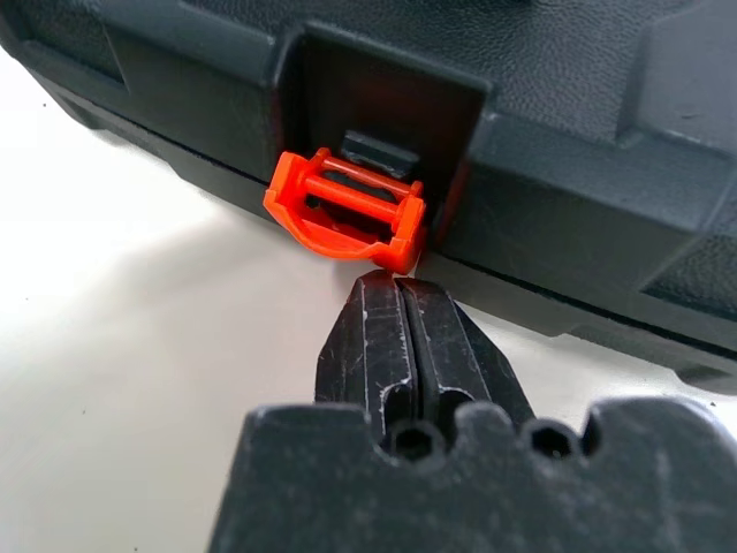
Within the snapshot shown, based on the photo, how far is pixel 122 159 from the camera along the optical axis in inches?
5.30

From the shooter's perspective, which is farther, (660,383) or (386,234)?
(660,383)

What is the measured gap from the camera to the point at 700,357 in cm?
8.7

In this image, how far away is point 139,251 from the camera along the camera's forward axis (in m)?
0.121

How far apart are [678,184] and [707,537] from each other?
1.70 inches

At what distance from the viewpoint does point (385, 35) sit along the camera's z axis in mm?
71

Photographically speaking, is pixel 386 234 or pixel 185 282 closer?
pixel 386 234

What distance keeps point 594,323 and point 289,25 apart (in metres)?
0.080

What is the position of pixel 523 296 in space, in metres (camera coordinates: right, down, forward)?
(0.033, 0.004, 0.094)

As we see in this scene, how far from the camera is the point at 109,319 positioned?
0.113 m

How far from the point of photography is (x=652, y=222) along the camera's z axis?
0.062 meters

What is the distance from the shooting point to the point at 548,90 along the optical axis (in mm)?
69

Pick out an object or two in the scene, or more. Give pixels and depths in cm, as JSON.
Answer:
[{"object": "small orange plastic latch", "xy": [347, 214], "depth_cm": 8.5}, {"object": "hinged black moulded-plastic tool case", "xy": [554, 138], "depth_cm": 6.5}]

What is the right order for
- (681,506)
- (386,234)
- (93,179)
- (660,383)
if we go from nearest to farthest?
1. (681,506)
2. (386,234)
3. (660,383)
4. (93,179)

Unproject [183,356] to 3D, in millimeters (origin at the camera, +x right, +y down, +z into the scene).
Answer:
(-43, 19, 109)

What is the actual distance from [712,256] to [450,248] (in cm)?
4.2

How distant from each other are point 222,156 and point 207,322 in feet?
0.133

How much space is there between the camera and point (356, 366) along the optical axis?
0.211ft
